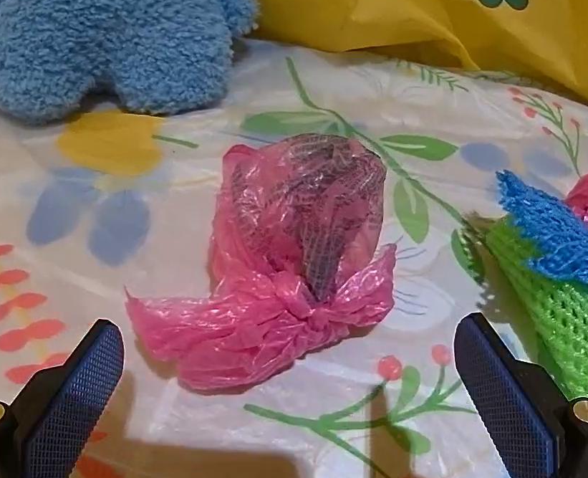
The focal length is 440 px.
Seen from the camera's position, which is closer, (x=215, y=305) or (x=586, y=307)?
(x=215, y=305)

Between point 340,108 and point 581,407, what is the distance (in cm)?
24.8

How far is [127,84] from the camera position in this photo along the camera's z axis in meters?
0.241

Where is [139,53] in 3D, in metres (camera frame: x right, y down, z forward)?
(-0.093, -0.110, 0.234)

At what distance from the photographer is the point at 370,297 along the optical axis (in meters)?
0.158

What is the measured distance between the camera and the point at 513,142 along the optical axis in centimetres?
30.3

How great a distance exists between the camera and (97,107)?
249 millimetres

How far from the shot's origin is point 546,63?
1.133 ft

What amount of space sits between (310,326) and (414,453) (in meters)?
0.067

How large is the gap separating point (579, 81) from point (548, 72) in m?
0.035

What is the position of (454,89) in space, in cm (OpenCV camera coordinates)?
(13.2, -12.0, 32.6)

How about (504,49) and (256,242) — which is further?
(504,49)

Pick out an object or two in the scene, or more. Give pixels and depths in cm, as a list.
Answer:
- knotted pink plastic bag [295,266]: 14.7 cm

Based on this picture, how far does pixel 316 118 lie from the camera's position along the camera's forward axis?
27.5 cm

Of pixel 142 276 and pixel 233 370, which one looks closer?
pixel 233 370

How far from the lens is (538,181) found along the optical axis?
28.2cm

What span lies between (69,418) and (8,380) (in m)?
0.085

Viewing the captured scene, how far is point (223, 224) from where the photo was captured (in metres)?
0.160
